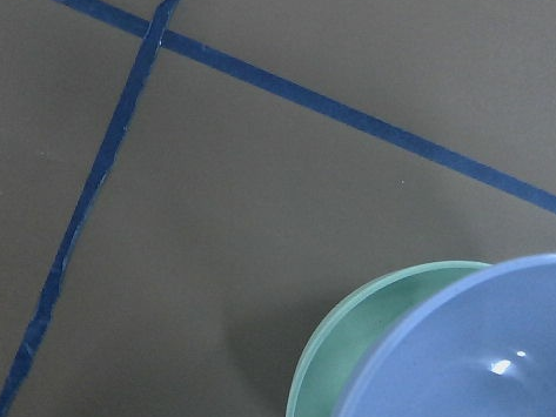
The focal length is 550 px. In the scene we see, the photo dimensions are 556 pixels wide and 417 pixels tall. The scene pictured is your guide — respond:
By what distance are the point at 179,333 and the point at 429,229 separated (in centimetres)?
15.1

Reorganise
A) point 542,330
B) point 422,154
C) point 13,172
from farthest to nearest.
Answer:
1. point 422,154
2. point 13,172
3. point 542,330

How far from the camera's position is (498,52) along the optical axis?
31.3 centimetres

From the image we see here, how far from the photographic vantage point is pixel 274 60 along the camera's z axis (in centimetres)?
29.9

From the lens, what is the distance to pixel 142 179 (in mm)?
291

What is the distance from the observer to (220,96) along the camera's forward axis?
0.296 metres

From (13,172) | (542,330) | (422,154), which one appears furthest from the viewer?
(422,154)

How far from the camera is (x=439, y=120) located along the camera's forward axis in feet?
1.014

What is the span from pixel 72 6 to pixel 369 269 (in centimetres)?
21.1

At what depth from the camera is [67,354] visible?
0.943 ft

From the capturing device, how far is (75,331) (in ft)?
0.945

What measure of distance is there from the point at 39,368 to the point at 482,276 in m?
0.229

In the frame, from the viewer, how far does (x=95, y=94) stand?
289 millimetres

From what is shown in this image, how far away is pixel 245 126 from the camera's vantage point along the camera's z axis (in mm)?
297

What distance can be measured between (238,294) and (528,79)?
0.676 ft

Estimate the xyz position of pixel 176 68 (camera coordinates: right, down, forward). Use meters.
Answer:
(-0.054, -0.074, 0.293)

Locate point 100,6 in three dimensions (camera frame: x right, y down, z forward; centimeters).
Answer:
(-9.2, -10.5, 28.9)

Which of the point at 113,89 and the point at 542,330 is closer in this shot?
the point at 542,330

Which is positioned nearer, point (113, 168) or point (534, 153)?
point (113, 168)

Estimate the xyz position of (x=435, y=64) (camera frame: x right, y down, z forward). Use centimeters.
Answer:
(8.8, -8.1, 30.9)

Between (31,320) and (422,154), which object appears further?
(422,154)

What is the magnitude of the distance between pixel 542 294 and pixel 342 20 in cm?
18.4

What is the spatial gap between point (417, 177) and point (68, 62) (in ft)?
0.648
